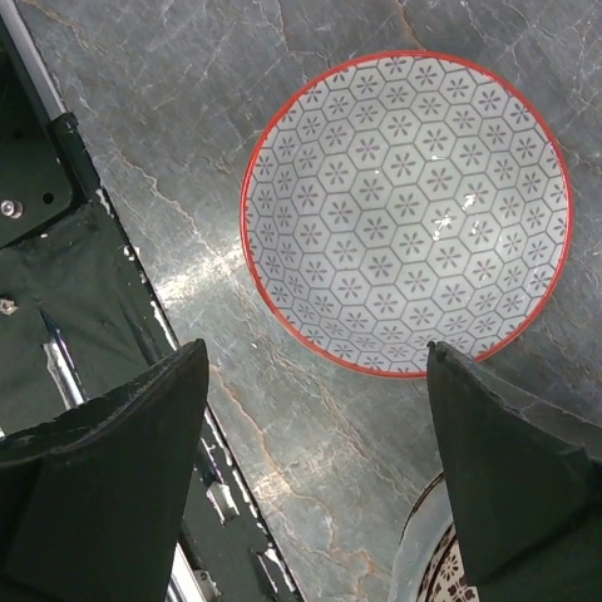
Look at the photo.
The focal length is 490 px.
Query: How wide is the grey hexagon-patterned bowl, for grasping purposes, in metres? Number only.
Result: 0.116
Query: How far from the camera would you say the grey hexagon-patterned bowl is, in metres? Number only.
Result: 0.217
